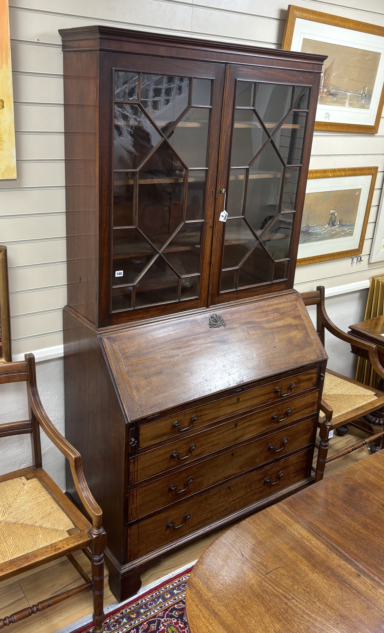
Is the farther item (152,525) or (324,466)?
(324,466)

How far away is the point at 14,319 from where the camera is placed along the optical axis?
229 centimetres

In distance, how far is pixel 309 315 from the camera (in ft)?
10.0

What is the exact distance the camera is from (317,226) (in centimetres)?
337

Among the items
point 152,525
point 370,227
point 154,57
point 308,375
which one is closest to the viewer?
point 154,57

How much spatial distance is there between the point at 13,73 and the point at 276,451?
82.3 inches

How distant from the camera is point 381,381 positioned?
359 centimetres

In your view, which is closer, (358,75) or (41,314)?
(41,314)

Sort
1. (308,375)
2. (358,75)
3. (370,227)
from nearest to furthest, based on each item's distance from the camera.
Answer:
(308,375)
(358,75)
(370,227)

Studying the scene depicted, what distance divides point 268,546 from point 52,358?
52.9 inches

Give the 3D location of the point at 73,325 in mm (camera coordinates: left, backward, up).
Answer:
(521, -2301, -41)

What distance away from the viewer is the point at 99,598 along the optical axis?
1972 millimetres

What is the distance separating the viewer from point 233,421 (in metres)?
2.41

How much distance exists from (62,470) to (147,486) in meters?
0.72

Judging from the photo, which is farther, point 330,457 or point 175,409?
point 330,457

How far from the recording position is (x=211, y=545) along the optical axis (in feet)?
5.26

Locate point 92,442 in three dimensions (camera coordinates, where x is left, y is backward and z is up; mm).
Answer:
(440, -2320, -558)

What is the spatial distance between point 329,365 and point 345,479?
80.4 inches

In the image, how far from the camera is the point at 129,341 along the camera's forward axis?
6.98ft

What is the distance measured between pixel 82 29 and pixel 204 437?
5.51 ft

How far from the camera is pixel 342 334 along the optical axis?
3223 mm

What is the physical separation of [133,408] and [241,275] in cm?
88

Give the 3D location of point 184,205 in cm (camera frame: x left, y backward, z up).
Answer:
(3, -217, 46)
